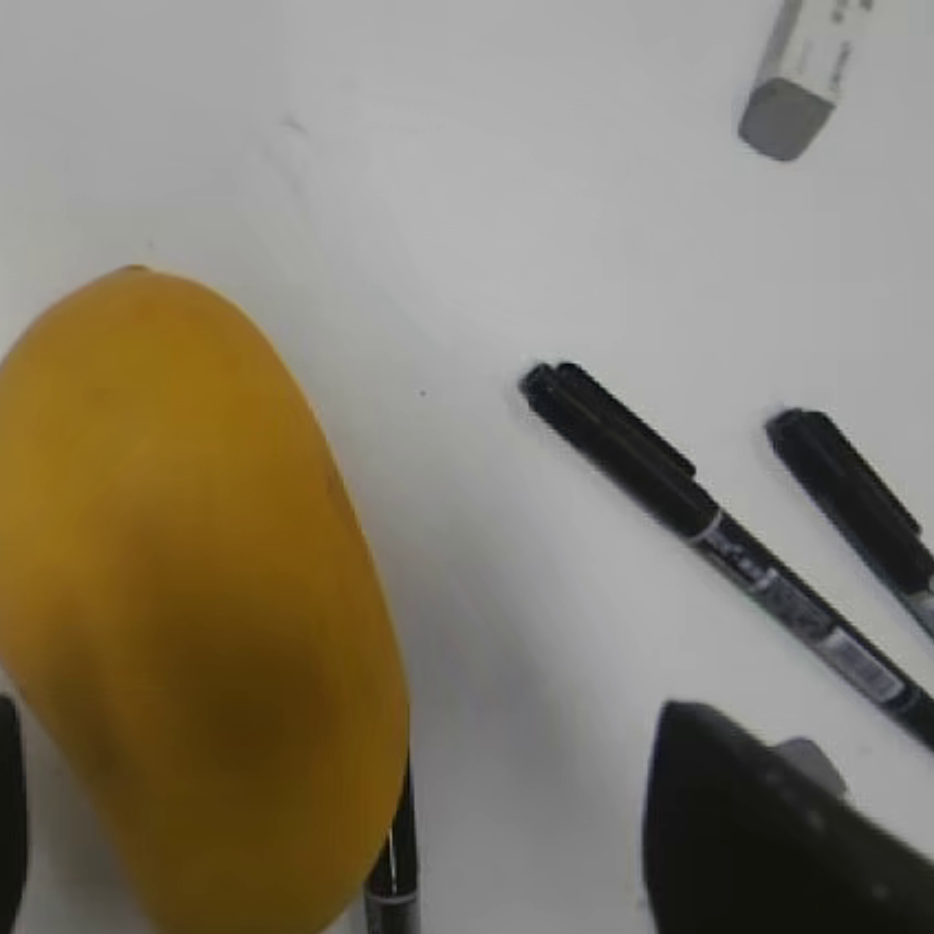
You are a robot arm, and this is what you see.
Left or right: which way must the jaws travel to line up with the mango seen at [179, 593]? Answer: left
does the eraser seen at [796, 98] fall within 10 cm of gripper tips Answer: no
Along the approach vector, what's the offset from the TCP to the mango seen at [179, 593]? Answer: ~36 mm
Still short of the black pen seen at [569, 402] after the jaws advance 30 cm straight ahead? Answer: no
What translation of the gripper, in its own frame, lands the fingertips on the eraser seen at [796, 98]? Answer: right 101 mm; up 67 mm; forward 147 mm
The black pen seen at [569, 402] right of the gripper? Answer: yes
